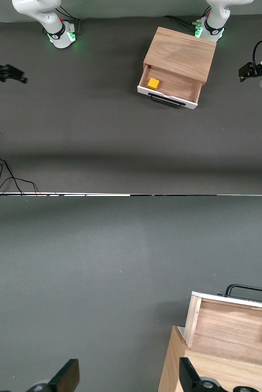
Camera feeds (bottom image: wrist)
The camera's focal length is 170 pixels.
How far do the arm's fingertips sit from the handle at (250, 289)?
39.3cm away.

